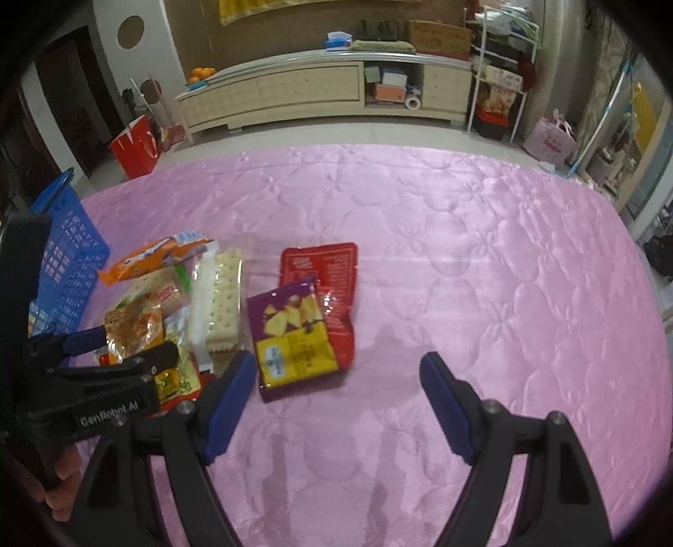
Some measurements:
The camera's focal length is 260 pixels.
Let me check the distance from pixel (120, 322) to the long cabinet at (319, 92). (Unit: inches) Leave out the unit.
54.0

Let me check the distance from pixel (268, 337) to the purple-yellow packet at (294, 332). (Unit: inches) Leave out the unit.
0.7

Let me check the distance from the quilt at (483, 252) to pixel (356, 161). (Unit: inches) Leave out the unit.
6.6

Let me check the distance from pixel (345, 331) to pixel (476, 236). (Unit: inches) Leave out the unit.
5.6

Let me check the distance from pixel (128, 203) to pixel (392, 343). (Unit: inches) Leave out the unit.
16.6

farther from camera: pixel (268, 337) or the quilt at (483, 252)?
quilt at (483, 252)

Checking: how far is the purple-yellow packet at (294, 332) from my camera right now? (Unit: inches) Leave out the unit.
6.1

